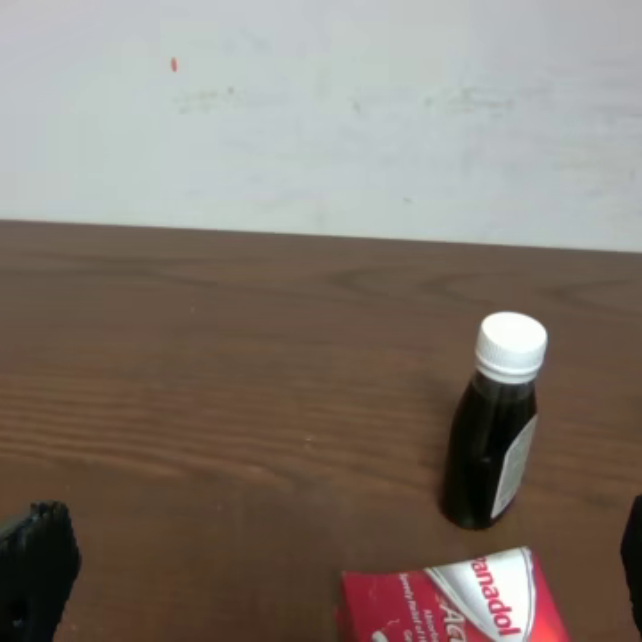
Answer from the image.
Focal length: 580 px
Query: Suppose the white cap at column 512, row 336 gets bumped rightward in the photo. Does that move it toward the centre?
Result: no
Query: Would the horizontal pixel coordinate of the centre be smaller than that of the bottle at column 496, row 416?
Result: yes
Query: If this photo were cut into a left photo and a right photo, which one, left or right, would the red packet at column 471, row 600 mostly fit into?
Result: right
